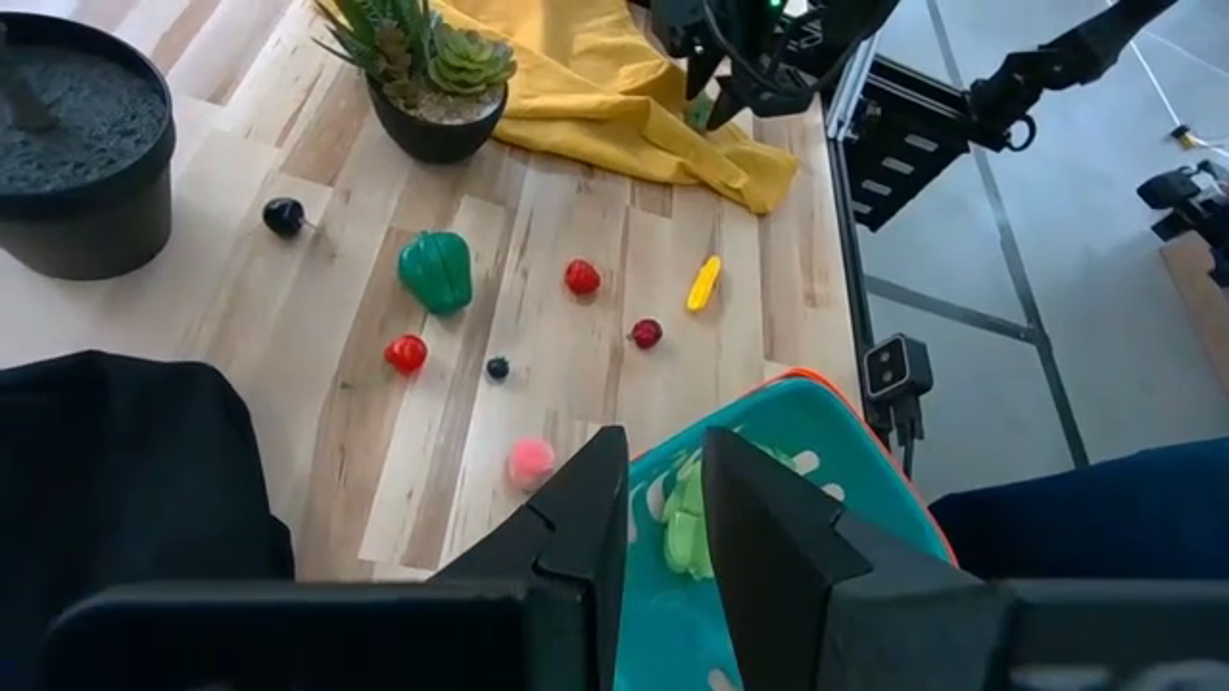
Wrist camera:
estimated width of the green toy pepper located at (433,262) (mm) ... 46
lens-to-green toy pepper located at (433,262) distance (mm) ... 402
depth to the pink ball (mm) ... 382
